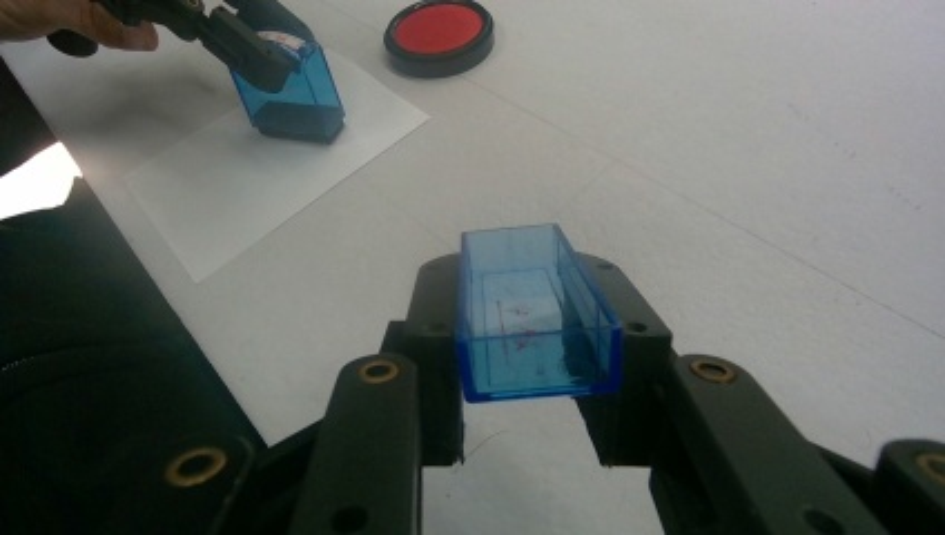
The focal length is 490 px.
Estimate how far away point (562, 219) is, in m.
0.22
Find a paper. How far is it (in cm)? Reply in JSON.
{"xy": [223, 186], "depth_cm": 26.2}
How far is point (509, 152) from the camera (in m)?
0.25
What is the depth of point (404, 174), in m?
0.25
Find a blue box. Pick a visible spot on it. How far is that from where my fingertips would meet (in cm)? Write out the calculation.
Where the fingertips would meet: pixel (509, 295), depth ~ 11.2 cm
Blue box: pixel (556, 364), depth ~ 7.8 cm
Ahead = object depth - fingertip depth = 7.8 - 11.2 = -3.4 cm
Right of the fingertips ~ 0.5 cm
Down from the fingertips ~ 0.9 cm
Total distance = sqrt(ahead**2 + right**2 + down**2) = sqrt((-3.4)**2 + 0.5**2 + 0.9**2) = 3.6 cm
